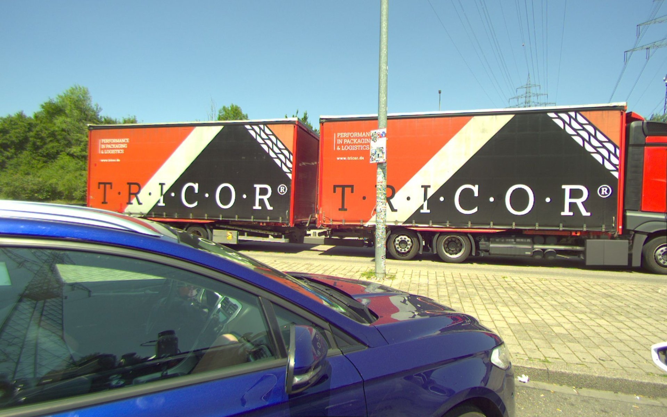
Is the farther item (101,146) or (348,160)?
(101,146)

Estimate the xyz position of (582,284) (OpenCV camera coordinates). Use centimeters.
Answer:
(445, 128, 619)

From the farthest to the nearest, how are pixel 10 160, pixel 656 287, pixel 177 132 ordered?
1. pixel 10 160
2. pixel 177 132
3. pixel 656 287

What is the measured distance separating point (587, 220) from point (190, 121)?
11588 millimetres

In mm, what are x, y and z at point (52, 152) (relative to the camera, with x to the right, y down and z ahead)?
(-32582, -6489, 39383)

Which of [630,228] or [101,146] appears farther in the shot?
[101,146]

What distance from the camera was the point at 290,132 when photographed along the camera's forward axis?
37.3 feet

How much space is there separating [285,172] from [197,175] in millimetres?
2787

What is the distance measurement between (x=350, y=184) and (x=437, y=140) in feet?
8.74

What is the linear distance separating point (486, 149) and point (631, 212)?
371 cm

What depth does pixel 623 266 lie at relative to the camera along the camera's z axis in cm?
895

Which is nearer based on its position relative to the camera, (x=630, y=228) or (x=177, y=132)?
(x=630, y=228)

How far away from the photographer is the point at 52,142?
3981 centimetres

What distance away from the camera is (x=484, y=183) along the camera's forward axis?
9106mm

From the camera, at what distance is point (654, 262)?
31.9ft

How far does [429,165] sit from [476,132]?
144cm

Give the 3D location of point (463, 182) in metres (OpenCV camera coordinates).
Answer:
(3.43, -0.74, 9.19)

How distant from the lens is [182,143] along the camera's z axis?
36.5 ft

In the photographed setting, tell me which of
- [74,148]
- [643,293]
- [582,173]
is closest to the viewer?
[643,293]

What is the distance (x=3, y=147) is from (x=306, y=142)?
44931 mm

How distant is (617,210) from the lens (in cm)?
850

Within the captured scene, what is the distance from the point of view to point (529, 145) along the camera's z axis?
8.87m

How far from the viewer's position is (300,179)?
1015cm
